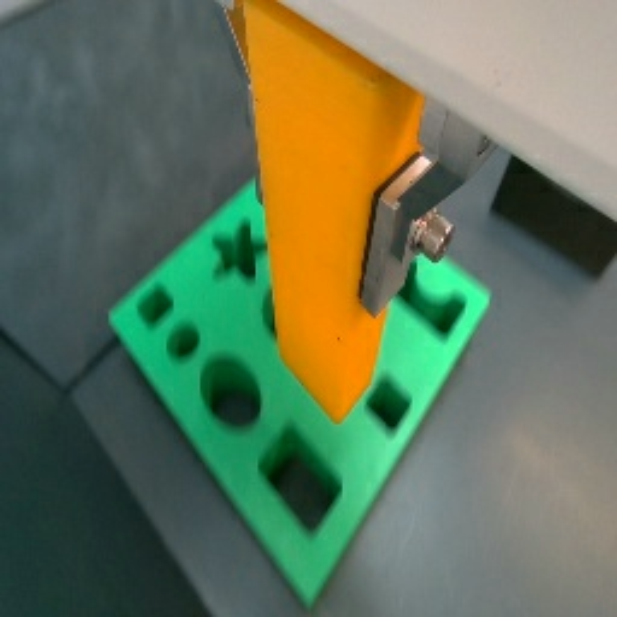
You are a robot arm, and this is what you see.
farther from lens, the spot at 427,227 or the spot at 254,586 ... spot at 254,586
depth reading for the spot at 300,261 (centimetres) ... 15
3D distance between the spot at 548,365 and the spot at 557,316 (centimetres) ... 5
the spot at 442,410 camera depth (centimetres) ... 32
3D distance between the spot at 427,227 and the spot at 97,420 (centimetres) ... 32
3D dist the spot at 300,261 to the spot at 254,586 (centimetres) ... 20
